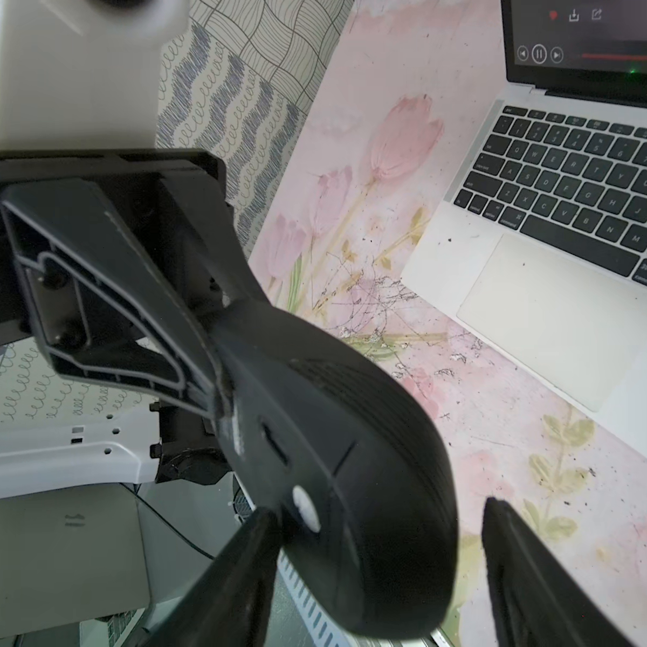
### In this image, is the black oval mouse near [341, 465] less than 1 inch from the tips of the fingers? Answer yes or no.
No

